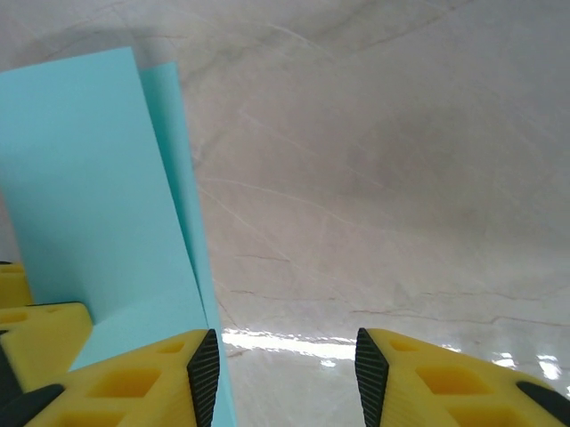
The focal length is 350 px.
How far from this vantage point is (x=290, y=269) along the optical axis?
14.4cm

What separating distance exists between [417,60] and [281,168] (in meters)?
0.06

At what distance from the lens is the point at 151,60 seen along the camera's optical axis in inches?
5.83

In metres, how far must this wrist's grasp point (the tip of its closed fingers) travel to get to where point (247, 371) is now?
0.08

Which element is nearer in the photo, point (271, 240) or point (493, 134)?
point (493, 134)

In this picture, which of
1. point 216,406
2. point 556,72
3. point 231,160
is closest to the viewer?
point 556,72

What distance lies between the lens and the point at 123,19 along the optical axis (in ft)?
0.49

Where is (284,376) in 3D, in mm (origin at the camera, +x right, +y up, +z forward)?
(2, -72, 155)

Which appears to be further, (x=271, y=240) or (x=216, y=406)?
(x=216, y=406)

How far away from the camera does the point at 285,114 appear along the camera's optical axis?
133 mm

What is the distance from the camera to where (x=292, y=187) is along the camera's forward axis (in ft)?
0.45

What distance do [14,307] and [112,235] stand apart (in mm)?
67

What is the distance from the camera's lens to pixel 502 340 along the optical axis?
121 millimetres

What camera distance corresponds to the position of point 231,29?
13.4 cm

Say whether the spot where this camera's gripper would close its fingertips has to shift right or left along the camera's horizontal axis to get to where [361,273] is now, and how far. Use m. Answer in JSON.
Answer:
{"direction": "right", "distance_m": 0.029}

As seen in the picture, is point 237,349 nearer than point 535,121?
No

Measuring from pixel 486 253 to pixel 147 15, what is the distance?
0.16m

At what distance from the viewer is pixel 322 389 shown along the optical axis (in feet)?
0.49

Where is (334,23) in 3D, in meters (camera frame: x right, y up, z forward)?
(0.019, 0.066, 0.121)

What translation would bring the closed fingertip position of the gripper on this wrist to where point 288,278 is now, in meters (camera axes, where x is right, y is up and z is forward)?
(0.002, 0.008, 0.053)

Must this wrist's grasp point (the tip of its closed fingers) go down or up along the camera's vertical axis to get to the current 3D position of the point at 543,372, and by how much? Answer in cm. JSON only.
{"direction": "down", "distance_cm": 1.9}

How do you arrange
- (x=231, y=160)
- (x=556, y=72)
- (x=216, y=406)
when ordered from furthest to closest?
(x=216, y=406)
(x=231, y=160)
(x=556, y=72)

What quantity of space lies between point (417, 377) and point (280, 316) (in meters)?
0.09

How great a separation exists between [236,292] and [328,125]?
0.267 ft

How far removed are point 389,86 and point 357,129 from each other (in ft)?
0.06

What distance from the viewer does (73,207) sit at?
160mm

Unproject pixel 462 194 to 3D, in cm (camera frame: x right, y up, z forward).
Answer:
(6.1, 0.7, 11.7)
